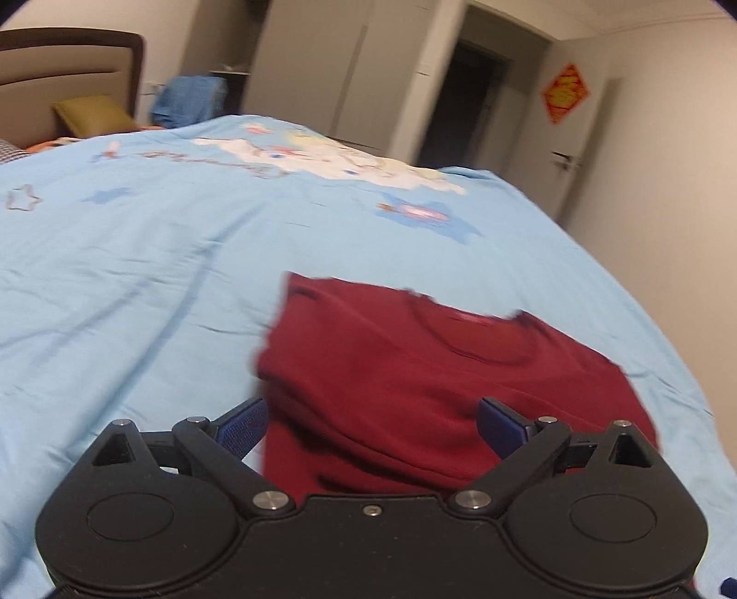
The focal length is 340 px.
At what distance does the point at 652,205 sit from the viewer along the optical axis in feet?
4.78

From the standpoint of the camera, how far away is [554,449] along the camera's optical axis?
0.08 metres

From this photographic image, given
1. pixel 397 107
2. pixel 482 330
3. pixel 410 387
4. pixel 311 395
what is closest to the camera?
pixel 311 395

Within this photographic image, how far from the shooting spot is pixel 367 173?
39.55 inches

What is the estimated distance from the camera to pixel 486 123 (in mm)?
3561

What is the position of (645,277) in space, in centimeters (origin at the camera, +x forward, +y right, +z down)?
(151.1, 154.1, -23.0)

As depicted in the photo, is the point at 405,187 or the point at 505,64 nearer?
the point at 405,187

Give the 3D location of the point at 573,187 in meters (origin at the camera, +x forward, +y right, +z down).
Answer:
(2.257, 1.566, -1.034)

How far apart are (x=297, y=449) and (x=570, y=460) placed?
157 millimetres

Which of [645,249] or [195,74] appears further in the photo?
[195,74]

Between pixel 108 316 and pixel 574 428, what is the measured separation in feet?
1.37

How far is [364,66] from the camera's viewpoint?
2.17 metres

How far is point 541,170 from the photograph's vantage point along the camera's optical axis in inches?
83.98

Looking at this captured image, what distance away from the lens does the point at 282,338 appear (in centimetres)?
24.5

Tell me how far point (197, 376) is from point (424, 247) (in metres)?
0.44

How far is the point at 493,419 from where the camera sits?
4.88 inches

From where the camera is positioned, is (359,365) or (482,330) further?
(482,330)

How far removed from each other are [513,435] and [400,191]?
2.878ft

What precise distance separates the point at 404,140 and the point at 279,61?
1246 millimetres

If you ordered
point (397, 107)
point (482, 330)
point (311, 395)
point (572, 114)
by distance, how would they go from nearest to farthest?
1. point (311, 395)
2. point (482, 330)
3. point (572, 114)
4. point (397, 107)

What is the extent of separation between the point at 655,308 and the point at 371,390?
1.92 metres

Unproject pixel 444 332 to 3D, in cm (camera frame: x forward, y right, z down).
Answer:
(35.9, 7.3, 1.6)

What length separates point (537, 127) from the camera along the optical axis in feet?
7.15
